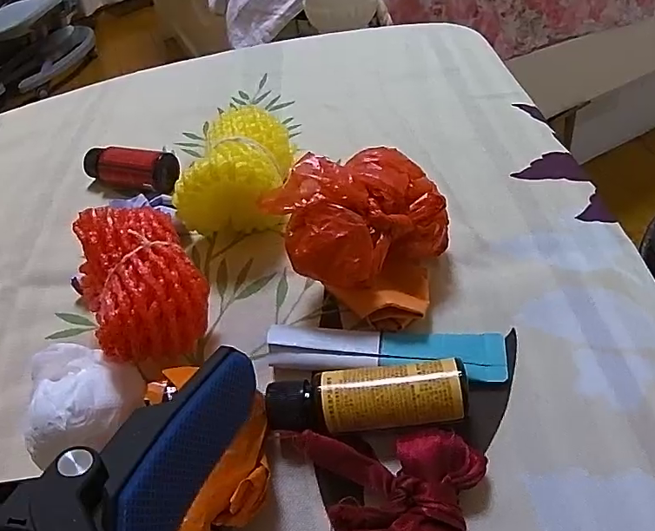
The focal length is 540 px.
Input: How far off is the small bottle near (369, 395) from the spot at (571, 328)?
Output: ~9.4 centimetres
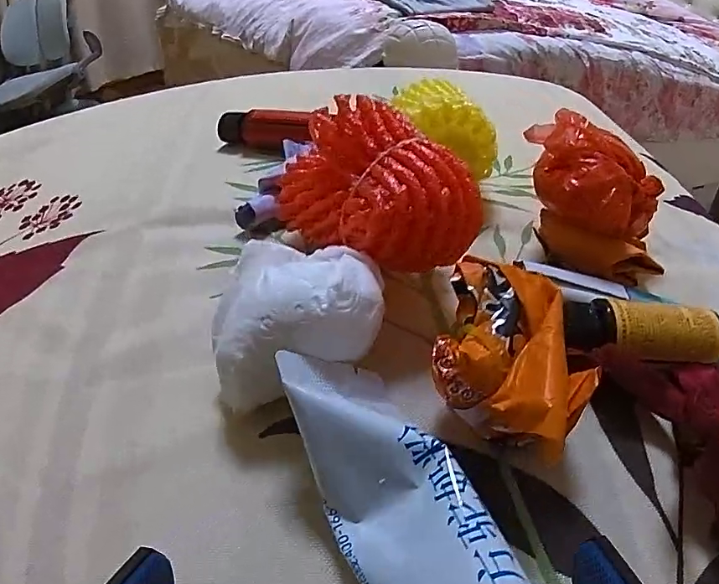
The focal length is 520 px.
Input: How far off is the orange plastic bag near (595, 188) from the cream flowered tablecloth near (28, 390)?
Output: ~22.0 centimetres
